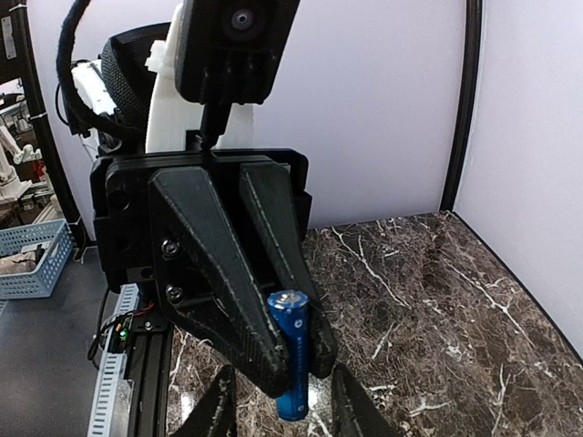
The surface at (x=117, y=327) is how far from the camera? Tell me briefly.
From where the picture was taken, the surface at (x=117, y=327) is about 49.3 cm away.
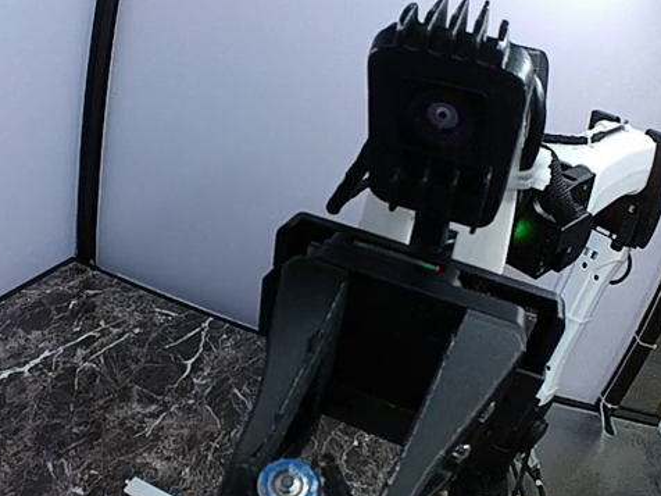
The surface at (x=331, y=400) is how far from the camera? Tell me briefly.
From where the picture was taken, the surface at (x=331, y=400) is about 16.8 cm away.
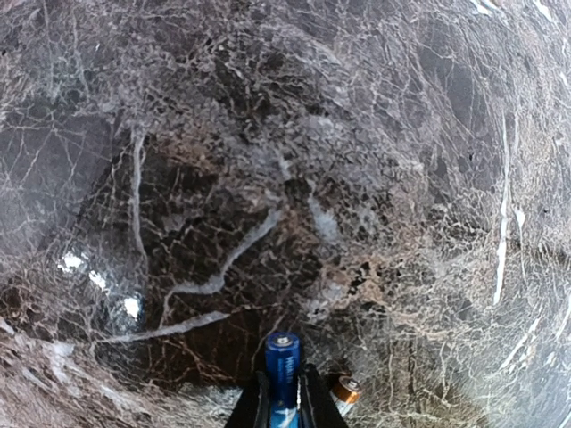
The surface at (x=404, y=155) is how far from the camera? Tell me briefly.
From where the picture was taken, the surface at (x=404, y=155) is about 9.2 cm away.
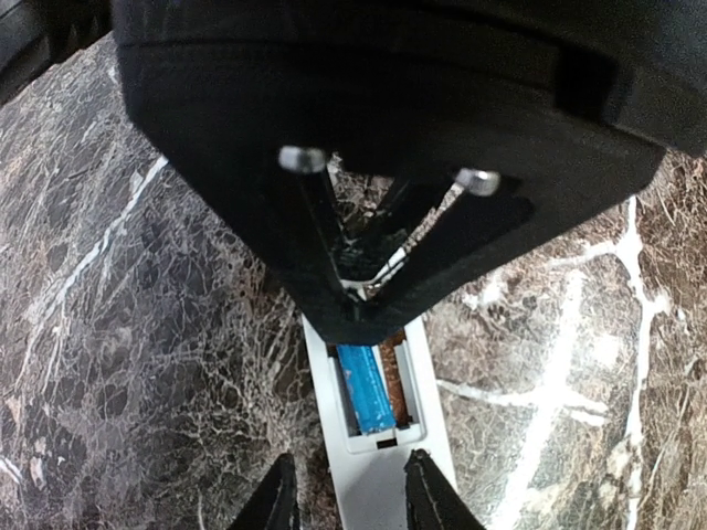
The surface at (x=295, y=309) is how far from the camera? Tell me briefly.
From where the picture was taken, the surface at (x=295, y=309) is about 13.6 cm away.
